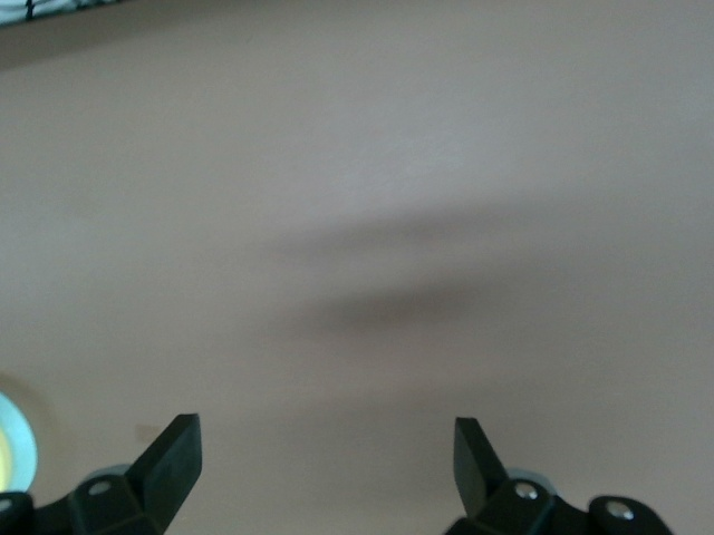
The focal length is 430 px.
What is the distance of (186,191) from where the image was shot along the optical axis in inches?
17.95

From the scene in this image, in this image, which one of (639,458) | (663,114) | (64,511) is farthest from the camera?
(639,458)

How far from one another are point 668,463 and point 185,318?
0.549 meters

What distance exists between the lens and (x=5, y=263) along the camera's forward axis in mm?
487

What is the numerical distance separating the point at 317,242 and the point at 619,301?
31.6 centimetres

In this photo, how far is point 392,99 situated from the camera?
425 millimetres

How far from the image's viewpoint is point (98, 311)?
486 mm

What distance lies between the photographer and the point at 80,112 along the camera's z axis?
452mm

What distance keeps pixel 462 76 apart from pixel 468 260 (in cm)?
18.0

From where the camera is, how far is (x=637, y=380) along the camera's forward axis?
1.473 feet

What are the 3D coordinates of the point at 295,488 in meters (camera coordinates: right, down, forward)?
(-0.076, 0.257, 0.501)

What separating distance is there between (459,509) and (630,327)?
0.276 m

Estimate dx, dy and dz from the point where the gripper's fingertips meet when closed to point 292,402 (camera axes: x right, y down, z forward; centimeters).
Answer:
(-6.4, 9.1, 32.0)

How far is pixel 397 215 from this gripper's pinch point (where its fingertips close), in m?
0.305

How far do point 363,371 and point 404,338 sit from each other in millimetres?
59

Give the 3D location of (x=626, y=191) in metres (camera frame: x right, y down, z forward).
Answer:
(0.262, -0.077, 0.421)

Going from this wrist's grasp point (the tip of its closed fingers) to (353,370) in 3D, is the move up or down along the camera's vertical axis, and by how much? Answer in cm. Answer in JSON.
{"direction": "down", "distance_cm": 5.1}

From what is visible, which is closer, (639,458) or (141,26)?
(141,26)

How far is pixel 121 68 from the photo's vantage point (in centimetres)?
44.1

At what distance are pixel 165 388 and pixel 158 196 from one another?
218 mm

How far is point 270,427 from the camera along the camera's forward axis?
49.1 cm

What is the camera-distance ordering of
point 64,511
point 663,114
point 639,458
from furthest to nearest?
point 639,458
point 663,114
point 64,511

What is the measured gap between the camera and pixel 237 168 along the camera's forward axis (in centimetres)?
44.8

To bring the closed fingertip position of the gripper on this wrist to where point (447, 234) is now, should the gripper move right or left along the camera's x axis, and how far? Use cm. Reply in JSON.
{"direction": "right", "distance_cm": 10.1}

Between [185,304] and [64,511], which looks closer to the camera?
[64,511]

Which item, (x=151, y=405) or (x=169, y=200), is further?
(x=151, y=405)

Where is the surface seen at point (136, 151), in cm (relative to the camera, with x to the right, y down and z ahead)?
(-23.6, -12.5, 45.3)
